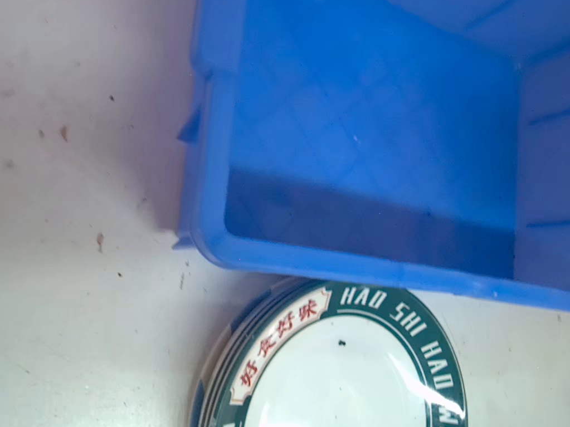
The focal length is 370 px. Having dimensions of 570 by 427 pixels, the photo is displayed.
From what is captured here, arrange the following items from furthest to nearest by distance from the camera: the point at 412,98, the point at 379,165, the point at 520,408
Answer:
the point at 520,408 > the point at 412,98 > the point at 379,165

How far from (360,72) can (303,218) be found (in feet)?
0.41

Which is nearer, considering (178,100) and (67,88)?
(67,88)

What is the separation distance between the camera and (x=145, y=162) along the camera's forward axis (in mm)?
231

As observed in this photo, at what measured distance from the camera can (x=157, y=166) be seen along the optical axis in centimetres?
23.5

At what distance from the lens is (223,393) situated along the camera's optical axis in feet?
0.64

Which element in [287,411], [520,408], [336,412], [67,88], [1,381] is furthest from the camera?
[520,408]

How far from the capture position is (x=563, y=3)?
35.6cm

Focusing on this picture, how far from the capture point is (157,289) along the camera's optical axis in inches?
8.90

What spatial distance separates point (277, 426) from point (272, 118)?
0.20 m

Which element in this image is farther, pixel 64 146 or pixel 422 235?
pixel 422 235

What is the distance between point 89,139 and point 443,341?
27.3cm

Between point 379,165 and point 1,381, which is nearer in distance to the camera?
point 1,381

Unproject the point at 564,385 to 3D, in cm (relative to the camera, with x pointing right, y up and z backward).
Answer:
(28.5, -17.0, -43.0)

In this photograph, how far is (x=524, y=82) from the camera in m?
0.43

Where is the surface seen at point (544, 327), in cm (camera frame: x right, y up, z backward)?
(25.8, -11.1, -42.2)

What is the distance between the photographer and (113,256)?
214mm

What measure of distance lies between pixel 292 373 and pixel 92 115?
0.655ft

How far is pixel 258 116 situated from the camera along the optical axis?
26.7 cm

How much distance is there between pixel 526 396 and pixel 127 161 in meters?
0.42

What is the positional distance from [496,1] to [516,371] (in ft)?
1.03

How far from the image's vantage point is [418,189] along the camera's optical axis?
34.0 cm

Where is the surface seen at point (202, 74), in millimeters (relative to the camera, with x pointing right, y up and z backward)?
(-36, 55, -161)
